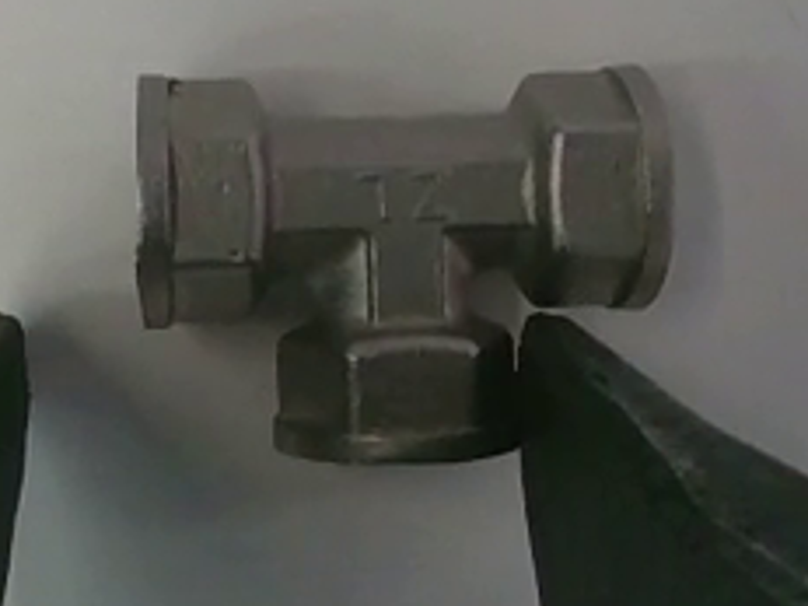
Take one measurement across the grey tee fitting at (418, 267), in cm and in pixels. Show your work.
True size ≈ 5.4 cm
Edges: (138, 272), (666, 263)
Size in the image = sqrt((666 - 138)^2 + (272 - 263)^2) = 528 px
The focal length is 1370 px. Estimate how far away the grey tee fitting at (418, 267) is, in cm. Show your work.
Distance = focal length * true size / size in the image = 1370 * 5.4 / 528 = 14.0 cm
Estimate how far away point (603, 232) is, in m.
0.138
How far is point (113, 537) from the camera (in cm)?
15.5
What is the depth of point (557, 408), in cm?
12.9
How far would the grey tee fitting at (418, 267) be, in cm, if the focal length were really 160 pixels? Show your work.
Distance = focal length * true size / size in the image = 160 * 5.4 / 528 = 1.6 cm
